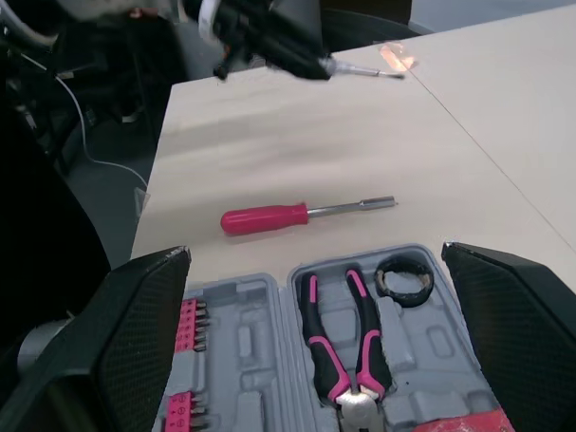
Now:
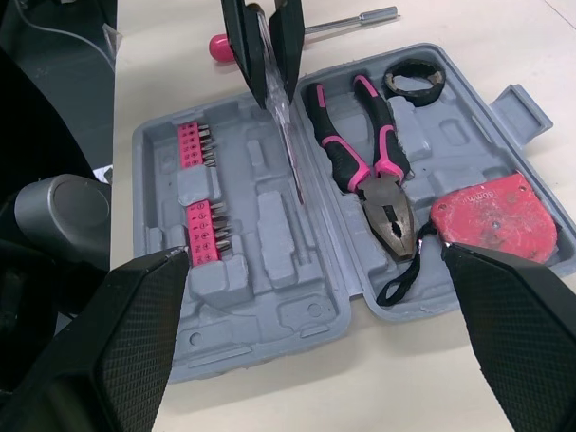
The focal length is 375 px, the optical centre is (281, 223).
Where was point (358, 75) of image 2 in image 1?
[350, 269]
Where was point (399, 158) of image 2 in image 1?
[381, 371]
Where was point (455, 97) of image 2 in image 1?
[443, 304]
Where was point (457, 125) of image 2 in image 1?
[444, 333]
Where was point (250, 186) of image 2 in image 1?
[235, 377]
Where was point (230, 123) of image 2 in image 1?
[226, 304]
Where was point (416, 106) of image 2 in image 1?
[404, 307]
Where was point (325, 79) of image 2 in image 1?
[320, 268]
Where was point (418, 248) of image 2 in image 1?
out of view
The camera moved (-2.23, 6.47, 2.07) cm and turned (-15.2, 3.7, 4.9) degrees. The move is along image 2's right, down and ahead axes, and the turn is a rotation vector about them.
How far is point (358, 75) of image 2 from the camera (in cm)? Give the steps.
Match in image 1: (350, 269)
Lens distortion: small
Corrected for the turn = (350, 269) rotated by (15.2, -3.7, -4.9) degrees = (325, 164)
Disparity in y = 164 − 75 = 89 px
Pixels from centre = 164 − 223 = -59 px
Depth = (focal length × move down − pixels from centre × move ahead) / disparity = (375 × 6.47 − (-59) × 2.07) / 89 = (2426.25 − (-122.13)) / 89 = 2548.38 / 89 = 28.6 cm
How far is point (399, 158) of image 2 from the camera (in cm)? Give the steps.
Match in image 1: (381, 371)
Lens distortion: small
Corrected for the turn = (381, 371) rotated by (15.2, -3.7, -4.9) degrees = (357, 256)
Disparity in y = 256 − 158 = 98 px
Pixels from centre = 256 − 223 = 33 px
Depth = (focal length × move down − pixels from centre × move ahead) / disparity = (375 × 6.47 − 33 × 2.07) / 98 = (2426.25 − 68.31) / 98 = 2357.94 / 98 = 24.1 cm
